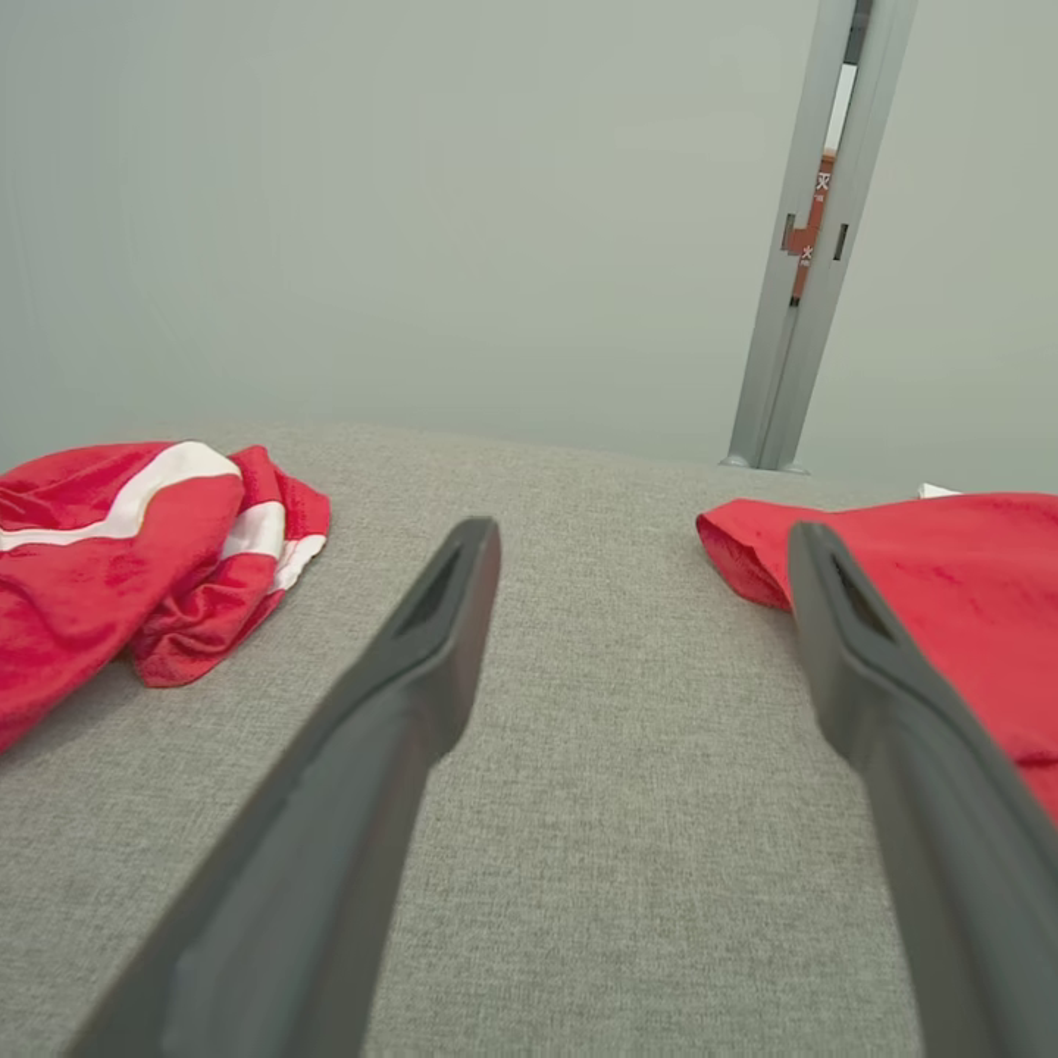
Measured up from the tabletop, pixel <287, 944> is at 5.7 inches.
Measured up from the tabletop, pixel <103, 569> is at 1.2 inches.
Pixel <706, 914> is 0.0 inches above the tabletop.
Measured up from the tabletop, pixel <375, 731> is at 5.8 inches.
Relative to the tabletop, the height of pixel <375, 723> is 5.8 inches.
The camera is 8.1 inches above the tabletop.
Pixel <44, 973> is 0.0 inches above the tabletop.
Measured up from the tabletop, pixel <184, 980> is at 5.8 inches.
